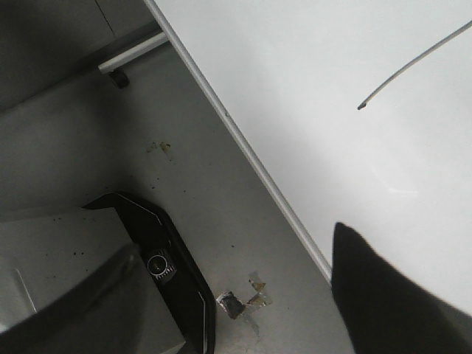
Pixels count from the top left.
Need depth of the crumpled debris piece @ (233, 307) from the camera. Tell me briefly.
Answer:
Looks like 1059 mm.
